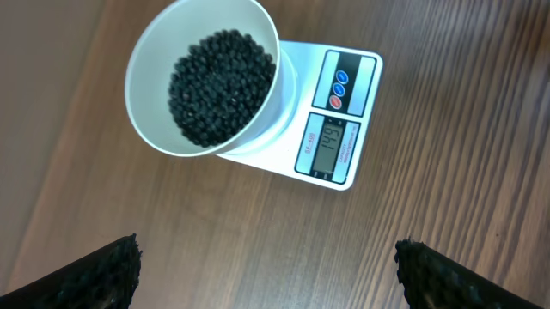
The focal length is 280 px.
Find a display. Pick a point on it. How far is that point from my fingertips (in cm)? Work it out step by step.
Where the fingertips would meet: pixel (273, 254), depth ≈ 9.5 cm
Display: pixel (331, 136), depth ≈ 29.3 cm
Ahead = object depth - fingertip depth = 29.3 - 9.5 = 19.8 cm
Right of the fingertips ≈ 5.9 cm
Down from the fingertips ≈ -5.4 cm
Total distance = √(ahead² + right² + down²) = √(19.8² + 5.9² + (-5.4)²) = 21.4 cm
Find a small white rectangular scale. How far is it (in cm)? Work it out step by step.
Location: (308, 149)
Opposite edges: (284, 174), (320, 44)
Span in the image = √((320 - 284)² + (174 - 44)²) = 135 px
Physical span ≈ 14.9 cm
Depth = focal length × physical span / span in the image = 280 × 14.9 / 135 = 30.9 cm
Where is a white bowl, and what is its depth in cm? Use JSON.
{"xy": [190, 21], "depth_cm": 29.2}
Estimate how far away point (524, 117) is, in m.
0.256
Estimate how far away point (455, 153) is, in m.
0.269
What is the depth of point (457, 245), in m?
0.258
